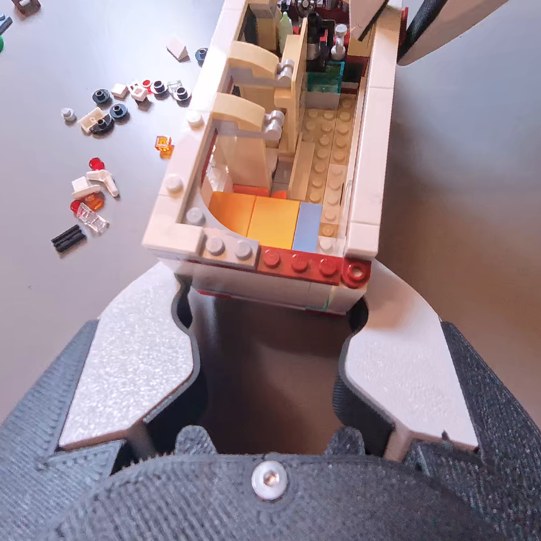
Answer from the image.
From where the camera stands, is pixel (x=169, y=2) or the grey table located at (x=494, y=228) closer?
grey table located at (x=494, y=228)
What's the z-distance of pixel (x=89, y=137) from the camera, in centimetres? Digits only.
18.8
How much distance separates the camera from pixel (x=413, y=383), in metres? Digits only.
0.070
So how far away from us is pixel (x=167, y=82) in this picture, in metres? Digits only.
0.198
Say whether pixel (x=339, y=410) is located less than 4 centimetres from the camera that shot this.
no
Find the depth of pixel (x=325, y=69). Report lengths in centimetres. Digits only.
13.7
